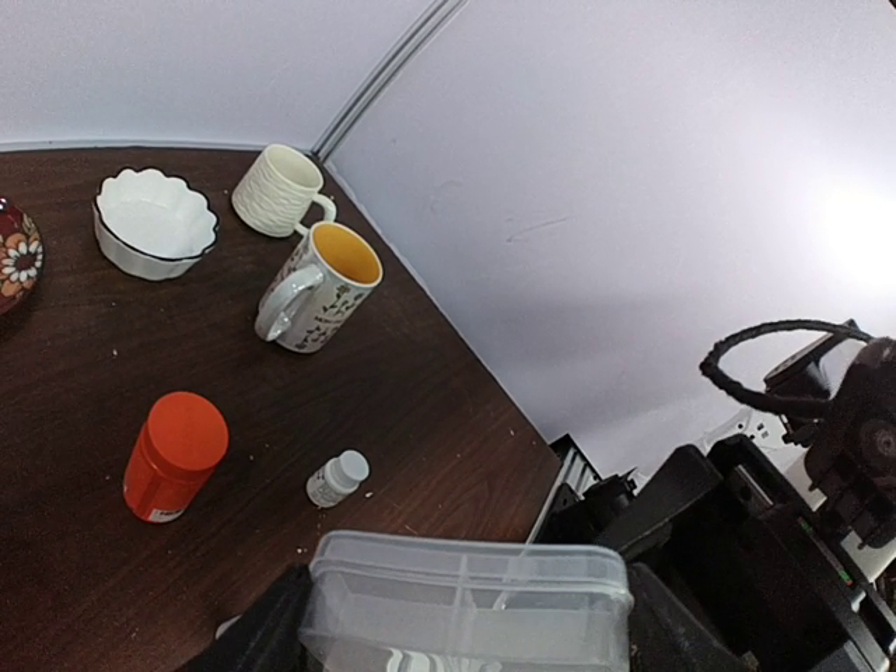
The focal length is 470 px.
**If you scanned the image starting at its left edge, which would you reach last, the small white bottle at x=338, y=479 or the orange bottle at x=182, y=441?
(1) the small white bottle
(2) the orange bottle**
(1) the small white bottle

**Scanning the image like a line of English text, which would you come to first, the orange bottle at x=182, y=441 or the small white bottle at x=338, y=479?
(1) the orange bottle
(2) the small white bottle**
(1) the orange bottle

**Towing the orange bottle at x=182, y=441 and the small white bottle at x=338, y=479 away from the lens together, is the small white bottle at x=338, y=479 the trailing one?
(1) no
(2) yes**
(1) no

